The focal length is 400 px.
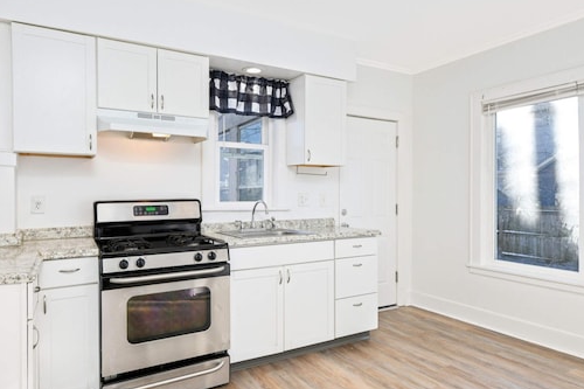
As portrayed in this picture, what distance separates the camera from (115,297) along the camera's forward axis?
2107 millimetres

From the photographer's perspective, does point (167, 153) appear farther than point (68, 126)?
Yes

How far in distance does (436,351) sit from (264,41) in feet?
9.11

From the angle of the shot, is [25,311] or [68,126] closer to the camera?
[25,311]

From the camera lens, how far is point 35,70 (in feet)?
7.57

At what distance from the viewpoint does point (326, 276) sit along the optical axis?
3094mm

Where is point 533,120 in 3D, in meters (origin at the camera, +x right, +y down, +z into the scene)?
(2.05, -0.62, 3.63)

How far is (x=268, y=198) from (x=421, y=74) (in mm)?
2250

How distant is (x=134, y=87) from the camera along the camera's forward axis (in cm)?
262

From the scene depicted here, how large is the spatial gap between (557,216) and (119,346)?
137 inches

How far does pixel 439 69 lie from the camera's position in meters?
4.30

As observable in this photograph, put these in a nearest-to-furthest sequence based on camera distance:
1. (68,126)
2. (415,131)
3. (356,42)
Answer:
(68,126)
(356,42)
(415,131)

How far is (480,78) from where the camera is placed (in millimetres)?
3927

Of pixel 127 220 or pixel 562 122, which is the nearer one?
pixel 127 220

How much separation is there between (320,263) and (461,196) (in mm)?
1804

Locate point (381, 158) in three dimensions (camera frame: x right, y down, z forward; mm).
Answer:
(933, -377, 4326)

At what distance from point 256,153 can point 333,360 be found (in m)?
1.84

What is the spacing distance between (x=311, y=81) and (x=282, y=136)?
532mm

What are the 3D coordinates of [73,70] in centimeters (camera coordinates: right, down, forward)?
(-137, -77, 242)

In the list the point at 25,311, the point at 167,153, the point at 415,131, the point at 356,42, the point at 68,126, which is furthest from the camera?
the point at 415,131

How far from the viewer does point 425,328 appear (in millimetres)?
3720

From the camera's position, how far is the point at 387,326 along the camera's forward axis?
148 inches

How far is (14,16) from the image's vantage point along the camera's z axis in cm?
224
